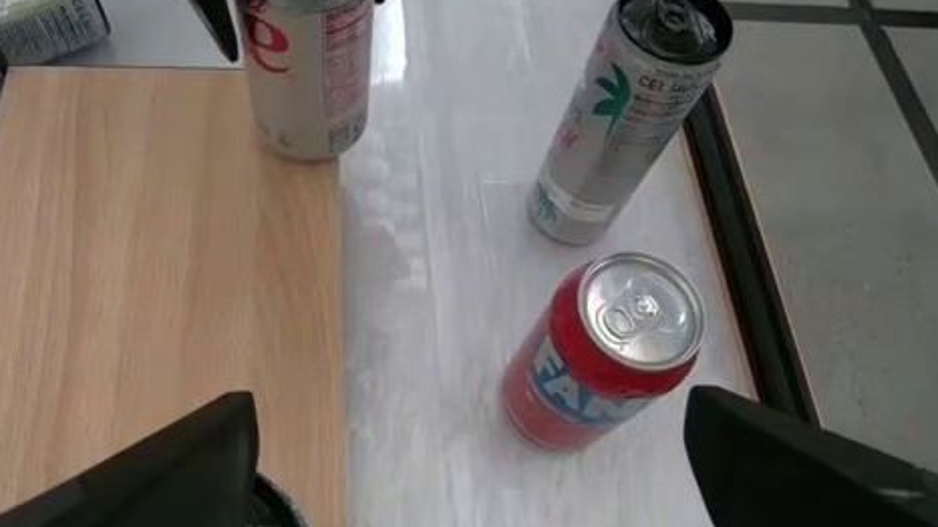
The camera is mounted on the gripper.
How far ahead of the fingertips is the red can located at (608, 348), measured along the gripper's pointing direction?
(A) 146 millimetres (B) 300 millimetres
(A)
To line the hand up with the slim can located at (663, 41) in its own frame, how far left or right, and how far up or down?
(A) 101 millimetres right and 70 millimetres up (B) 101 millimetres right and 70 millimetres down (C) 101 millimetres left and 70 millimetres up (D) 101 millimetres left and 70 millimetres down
(A)
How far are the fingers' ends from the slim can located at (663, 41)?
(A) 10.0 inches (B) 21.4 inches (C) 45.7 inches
(A)
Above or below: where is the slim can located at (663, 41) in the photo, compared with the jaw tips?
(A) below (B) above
(B)
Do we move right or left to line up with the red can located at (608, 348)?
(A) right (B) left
(A)
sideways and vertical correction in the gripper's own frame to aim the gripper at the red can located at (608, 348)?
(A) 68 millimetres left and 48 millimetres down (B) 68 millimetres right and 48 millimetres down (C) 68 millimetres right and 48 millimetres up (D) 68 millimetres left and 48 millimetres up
(B)
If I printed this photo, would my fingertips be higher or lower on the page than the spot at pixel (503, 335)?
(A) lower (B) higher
(A)
